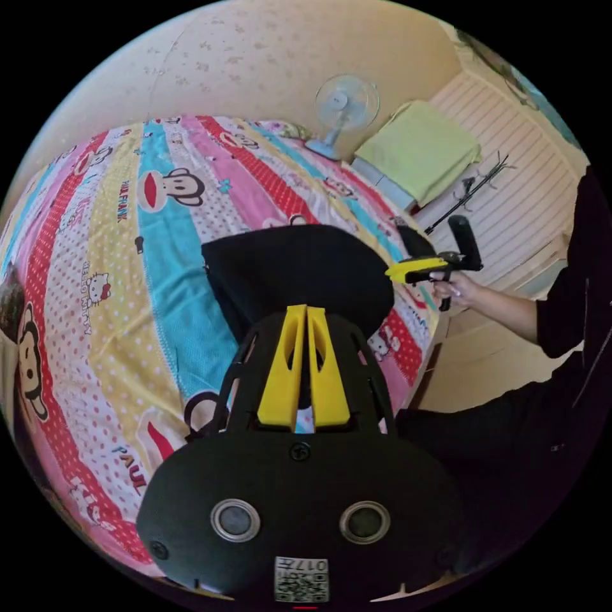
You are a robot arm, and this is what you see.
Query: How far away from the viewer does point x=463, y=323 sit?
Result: Approximately 168.7 centimetres
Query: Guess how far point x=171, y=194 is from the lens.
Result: Approximately 28.0 centimetres
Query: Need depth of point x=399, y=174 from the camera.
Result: Approximately 139.8 centimetres
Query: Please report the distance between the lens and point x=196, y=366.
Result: Approximately 19.7 centimetres
